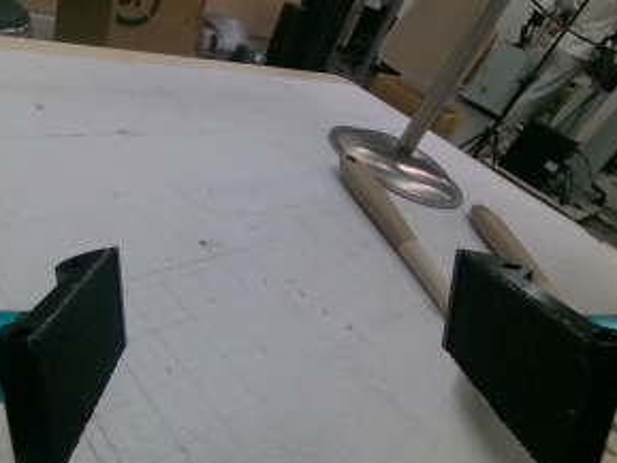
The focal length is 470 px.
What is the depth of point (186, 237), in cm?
25.2
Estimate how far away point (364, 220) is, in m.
0.346
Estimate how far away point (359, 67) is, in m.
3.548
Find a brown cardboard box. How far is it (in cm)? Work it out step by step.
Position in the image: (146, 26)
Endpoints: (56, 27), (199, 27)
Apparent size = 199 - 56 = 143 px
Actual size ~ 56.9 cm
Distance from the camera = focal length * actual size / apparent size = 470 * 56.9 / 143 = 187.0 cm
